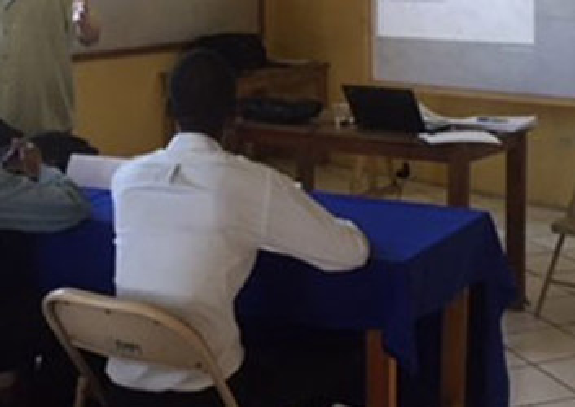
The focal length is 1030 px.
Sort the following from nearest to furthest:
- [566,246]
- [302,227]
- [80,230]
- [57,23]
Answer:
1. [302,227]
2. [80,230]
3. [57,23]
4. [566,246]

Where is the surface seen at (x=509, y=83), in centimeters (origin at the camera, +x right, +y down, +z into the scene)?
(110, -60, 513)

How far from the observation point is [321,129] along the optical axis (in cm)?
412

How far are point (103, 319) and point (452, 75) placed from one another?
356cm

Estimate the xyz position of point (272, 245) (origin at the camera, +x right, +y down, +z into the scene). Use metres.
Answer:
(-0.03, 0.09, 2.15)

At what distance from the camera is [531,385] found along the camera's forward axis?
3.46 metres

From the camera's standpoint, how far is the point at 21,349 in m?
2.60

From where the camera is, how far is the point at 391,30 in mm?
5485

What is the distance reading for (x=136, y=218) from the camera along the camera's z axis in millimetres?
2155

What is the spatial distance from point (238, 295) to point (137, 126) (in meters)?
3.97

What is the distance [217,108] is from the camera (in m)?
2.17

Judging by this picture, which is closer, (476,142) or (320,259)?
(320,259)

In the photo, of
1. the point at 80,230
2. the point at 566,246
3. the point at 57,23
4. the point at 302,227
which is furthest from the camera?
the point at 566,246

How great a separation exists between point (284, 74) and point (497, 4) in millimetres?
1807

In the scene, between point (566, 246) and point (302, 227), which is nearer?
point (302, 227)

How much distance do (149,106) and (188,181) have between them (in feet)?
14.0

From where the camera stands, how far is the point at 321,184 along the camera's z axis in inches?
252

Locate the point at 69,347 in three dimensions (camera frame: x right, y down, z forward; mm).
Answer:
(-473, 312, 2254)

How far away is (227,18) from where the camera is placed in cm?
677

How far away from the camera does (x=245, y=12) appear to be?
6.89 metres

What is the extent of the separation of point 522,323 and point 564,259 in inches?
35.2

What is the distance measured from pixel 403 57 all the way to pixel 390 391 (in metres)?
3.31
